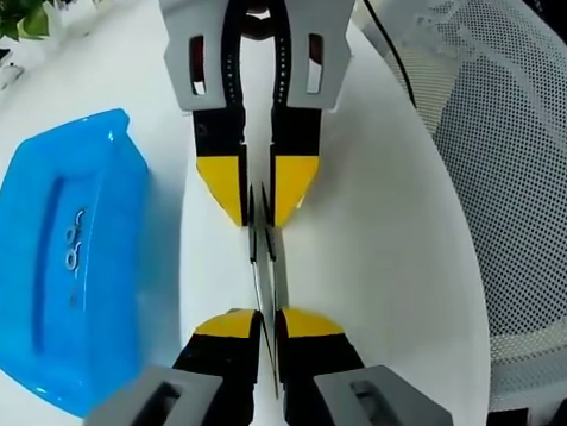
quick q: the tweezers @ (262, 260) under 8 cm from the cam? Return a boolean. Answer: false
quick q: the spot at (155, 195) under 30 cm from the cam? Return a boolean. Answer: true
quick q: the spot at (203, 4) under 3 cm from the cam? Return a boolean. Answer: false
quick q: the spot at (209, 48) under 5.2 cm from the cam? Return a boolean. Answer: false
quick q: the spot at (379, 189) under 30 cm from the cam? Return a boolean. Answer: true
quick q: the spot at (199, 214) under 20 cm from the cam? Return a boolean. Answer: true
